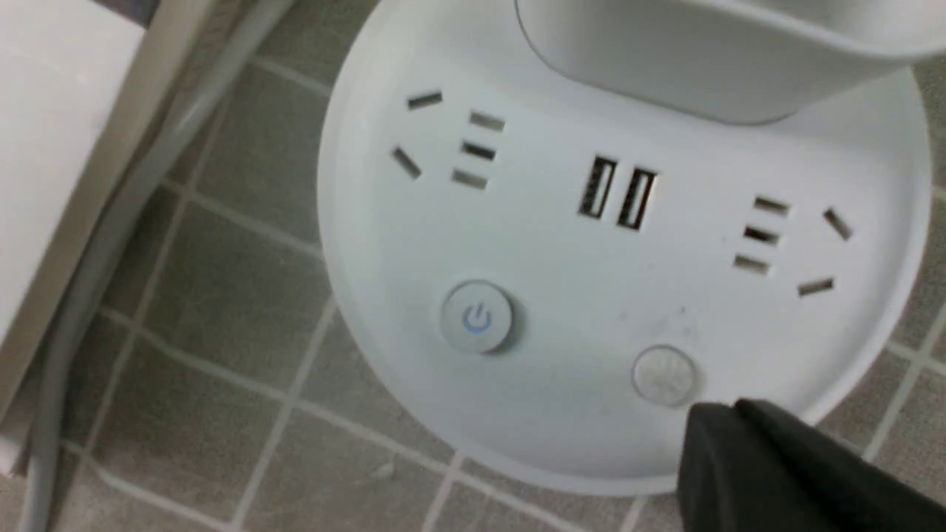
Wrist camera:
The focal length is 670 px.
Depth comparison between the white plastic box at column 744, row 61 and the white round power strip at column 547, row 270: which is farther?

Comparing how far the white plastic box at column 744, row 61 and the white round power strip at column 547, row 270 are from the camera, the farther is the white round power strip.

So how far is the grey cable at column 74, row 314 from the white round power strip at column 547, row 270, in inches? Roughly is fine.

The estimated distance from the white round power strip at column 547, row 270 to the grey cable at column 74, row 314 is 5 in.

